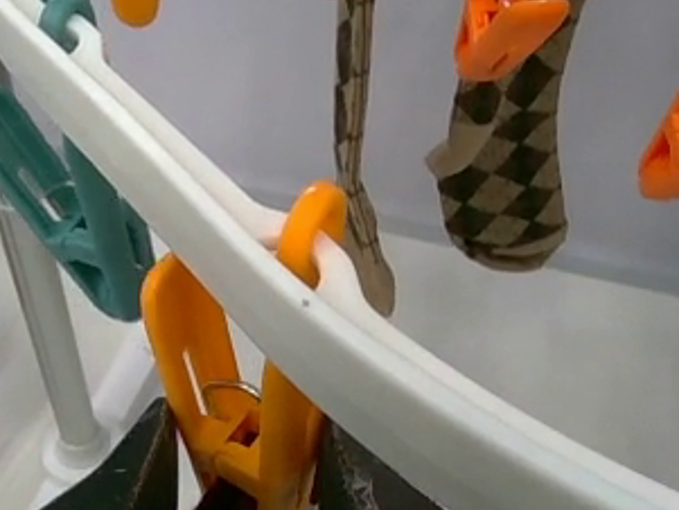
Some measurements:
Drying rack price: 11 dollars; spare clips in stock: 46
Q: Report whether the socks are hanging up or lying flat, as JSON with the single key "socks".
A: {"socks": "hanging up"}
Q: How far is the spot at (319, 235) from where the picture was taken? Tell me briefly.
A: It's roughly 11.6 cm from the lens.
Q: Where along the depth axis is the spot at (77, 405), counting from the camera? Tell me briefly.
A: That's 51.5 cm.
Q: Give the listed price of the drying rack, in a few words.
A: 11 dollars
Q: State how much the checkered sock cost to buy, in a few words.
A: Can't tell from the photo.
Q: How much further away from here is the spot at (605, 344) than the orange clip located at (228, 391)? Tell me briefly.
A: The spot at (605, 344) is 53.8 cm farther back.
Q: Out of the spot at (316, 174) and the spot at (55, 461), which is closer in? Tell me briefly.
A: The spot at (55, 461), I think.
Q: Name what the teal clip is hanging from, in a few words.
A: The white plastic rack.
